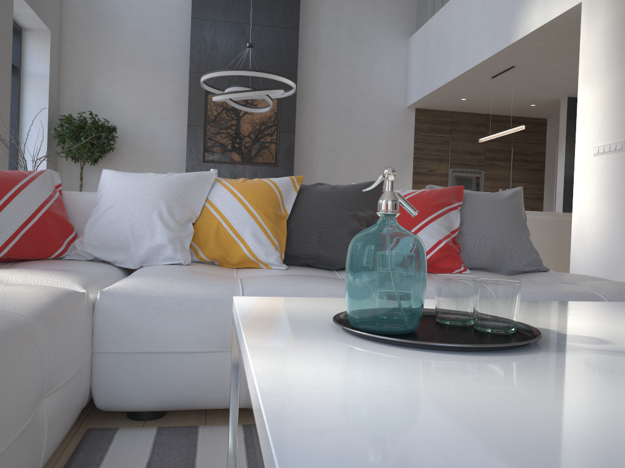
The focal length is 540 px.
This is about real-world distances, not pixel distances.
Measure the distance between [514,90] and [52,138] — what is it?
6149 millimetres

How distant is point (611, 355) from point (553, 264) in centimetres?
513

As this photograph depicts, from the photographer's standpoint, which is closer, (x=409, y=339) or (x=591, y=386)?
(x=591, y=386)

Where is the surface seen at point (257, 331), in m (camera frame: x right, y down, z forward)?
(-0.08, 0.15, 0.83)

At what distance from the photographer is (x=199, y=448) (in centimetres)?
142

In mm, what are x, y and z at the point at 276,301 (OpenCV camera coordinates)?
(-76, 145, 1152)

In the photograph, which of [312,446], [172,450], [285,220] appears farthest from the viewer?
[285,220]

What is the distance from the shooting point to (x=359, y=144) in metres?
8.20

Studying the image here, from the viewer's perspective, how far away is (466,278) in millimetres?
924

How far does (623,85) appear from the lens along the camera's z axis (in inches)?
152

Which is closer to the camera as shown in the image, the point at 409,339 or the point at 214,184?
the point at 409,339

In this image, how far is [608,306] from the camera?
4.22 feet

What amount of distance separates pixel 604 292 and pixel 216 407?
1.38 m

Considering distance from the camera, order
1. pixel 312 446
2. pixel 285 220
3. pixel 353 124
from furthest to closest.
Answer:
pixel 353 124 > pixel 285 220 > pixel 312 446

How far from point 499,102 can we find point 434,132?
1068 mm

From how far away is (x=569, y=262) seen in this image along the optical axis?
549 cm

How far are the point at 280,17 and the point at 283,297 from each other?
717cm

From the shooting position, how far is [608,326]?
3.29 feet

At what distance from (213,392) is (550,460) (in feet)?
4.31

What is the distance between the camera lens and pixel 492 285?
34.2 inches

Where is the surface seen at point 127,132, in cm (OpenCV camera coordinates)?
(-260, -143, 761)

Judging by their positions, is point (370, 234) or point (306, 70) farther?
point (306, 70)

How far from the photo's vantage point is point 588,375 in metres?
0.64
